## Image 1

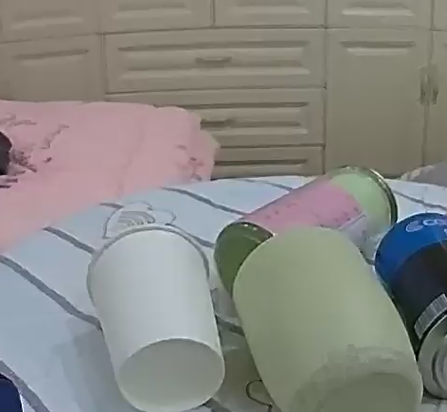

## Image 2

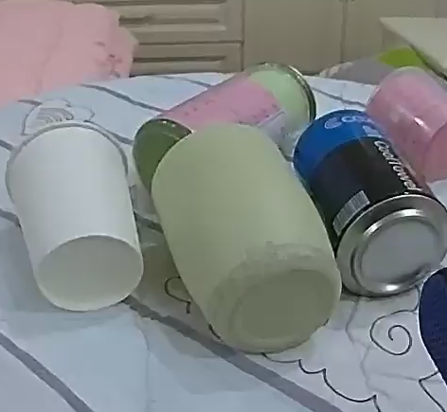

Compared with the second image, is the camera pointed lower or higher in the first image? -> Higher
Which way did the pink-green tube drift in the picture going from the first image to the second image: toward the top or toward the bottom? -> Toward the top
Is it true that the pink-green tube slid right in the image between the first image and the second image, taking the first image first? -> No
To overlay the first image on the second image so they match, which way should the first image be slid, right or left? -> Left
